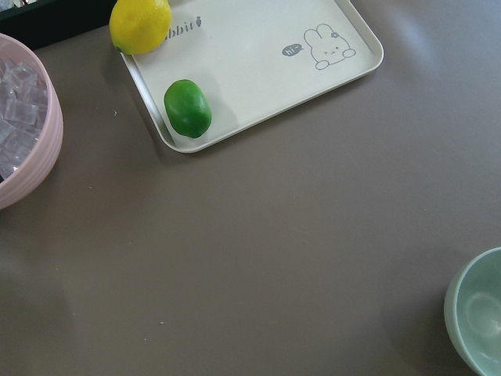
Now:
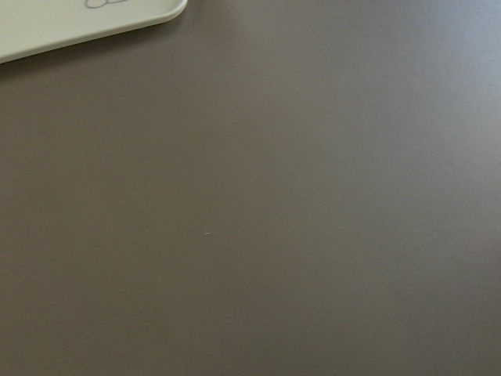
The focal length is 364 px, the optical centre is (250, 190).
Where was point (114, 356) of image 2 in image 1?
[387, 288]
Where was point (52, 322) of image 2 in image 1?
[346, 269]
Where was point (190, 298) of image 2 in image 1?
[425, 251]
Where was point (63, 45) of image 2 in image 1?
[309, 97]
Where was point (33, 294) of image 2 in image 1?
[330, 253]
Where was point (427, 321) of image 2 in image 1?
out of view
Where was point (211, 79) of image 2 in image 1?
[404, 108]
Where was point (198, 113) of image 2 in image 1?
[401, 132]
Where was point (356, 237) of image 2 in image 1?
out of view
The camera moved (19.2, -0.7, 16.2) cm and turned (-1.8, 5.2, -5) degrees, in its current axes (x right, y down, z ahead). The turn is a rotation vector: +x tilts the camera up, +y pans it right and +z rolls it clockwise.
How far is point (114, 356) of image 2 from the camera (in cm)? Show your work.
Match in image 1: (387, 288)
Lens distortion: small
Corrected for the turn = (387, 288) rotated by (1.8, -5.2, 5) degrees = (341, 283)
Parallax in x = 341 − 114 = 227 px
Pixels from centre = 341 − 250 = 91 px
Depth = (focal length × move right − pixels from centre × move ahead) ÷ parallax = (364 × 19.2 − 91 × 16.2) ÷ 227 = (6988.8 − 1474.2) ÷ 227 = 5514.6 ÷ 227 = 24.3 cm
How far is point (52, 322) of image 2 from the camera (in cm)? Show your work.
Match in image 1: (346, 269)
Lens distortion: small
Corrected for the turn = (346, 269) rotated by (1.8, -5.2, 5) degrees = (304, 262)
Parallax in x = 304 − 52 = 252 px
Pixels from centre = 304 − 250 = 54 px
Depth = (focal length × move right − pixels from centre × move ahead) ÷ parallax = (364 × 19.2 − 54 × 16.2) ÷ 252 = (6988.8 − 874.8) ÷ 252 = 6114 ÷ 252 = 24.3 cm
